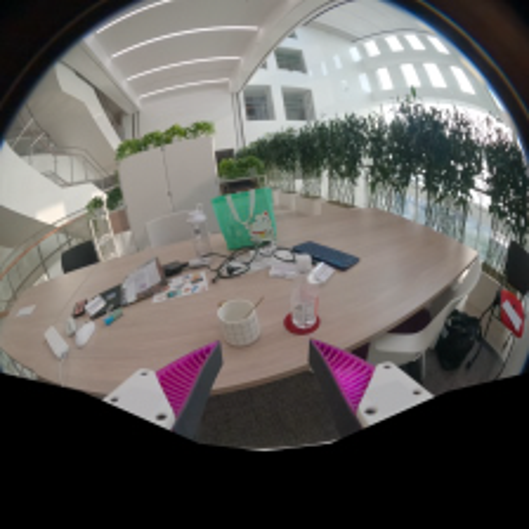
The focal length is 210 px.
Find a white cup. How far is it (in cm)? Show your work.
Pixel: (239, 331)
Opposite edges: (220, 327), (255, 318)
Size in pixels = √((255 − 220)² + (327 − 318)²) = 36 px
Physical size ≈ 7.6 cm
Distance from the camera = focal length × physical size ÷ size in pixels = 210 × 7.6 ÷ 36 = 44.3 cm
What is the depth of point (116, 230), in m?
2.679
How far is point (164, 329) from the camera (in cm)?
50.2
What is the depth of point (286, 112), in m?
5.590
